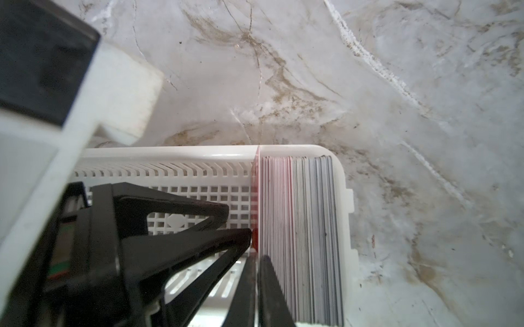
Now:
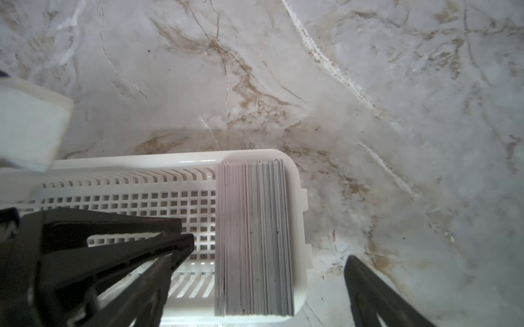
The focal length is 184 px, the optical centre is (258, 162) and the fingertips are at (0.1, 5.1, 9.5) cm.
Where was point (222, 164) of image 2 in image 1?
[265, 158]
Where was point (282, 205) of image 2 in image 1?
[331, 205]
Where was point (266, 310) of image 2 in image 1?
[312, 318]
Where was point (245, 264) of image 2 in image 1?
[289, 266]
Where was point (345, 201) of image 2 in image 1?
[386, 205]
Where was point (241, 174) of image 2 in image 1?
[286, 170]
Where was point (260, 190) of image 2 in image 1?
[306, 188]
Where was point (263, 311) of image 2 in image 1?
[309, 319]
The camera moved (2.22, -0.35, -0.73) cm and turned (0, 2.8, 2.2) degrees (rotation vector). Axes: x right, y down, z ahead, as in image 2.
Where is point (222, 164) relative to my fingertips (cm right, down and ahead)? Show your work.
Match in image 1: (265, 158)
Lens distortion: small
With the camera's turn undone = (265, 158) rotated by (0, -2.8, -2.2) degrees = (256, 158)
Parallax in x = 256 - 222 = 34 px
Pixels from centre = 256 - 258 = -2 px
Depth = (focal length · move right - pixels from centre · move ahead) / parallax = (184 · 2.22 - (-2) · (-0.73)) / 34 = (408.48 - 1.46) / 34 = 407.02 / 34 = 12.0 cm
Right of the camera = (x - centre x) · depth / focal length = (222 - 258) · 12.0 / 184 = -2.3 cm
Down from the camera = (y - centre y) · depth / focal length = (164 - 162) · 12.0 / 184 = 0.1 cm
Offset = (right, down, depth) - fingertips = (-2.3, 0.1, 12.0) - (0.1, 5.1, 9.5) = (-2.4, -5.0, 2.5) cm
Would the fingertips close on that exact spot? no
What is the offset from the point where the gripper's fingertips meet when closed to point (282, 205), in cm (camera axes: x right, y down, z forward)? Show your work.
Match in image 1: (331, 205)
Lens distortion: small
With the camera's turn undone = (331, 205) rotated by (0, -2.8, -2.2) degrees = (322, 202)
Parallax in x = 322 - 282 = 40 px
Pixels from centre = 322 - 258 = 64 px
Depth = (focal length · move right - pixels from centre · move ahead) / parallax = (184 · 2.22 - 64 · (-0.73)) / 40 = (408.48 - (-46.72)) / 40 = 455.2 / 40 = 11.4 cm
Right of the camera ≈ 1.5 cm
Down from the camera ≈ 2.5 cm
Offset = (right, down, depth) - fingertips = (1.5, 2.5, 11.4) - (0.1, 5.1, 9.5) = (1.4, -2.6, 1.9) cm
Would the fingertips close on that exact spot? no
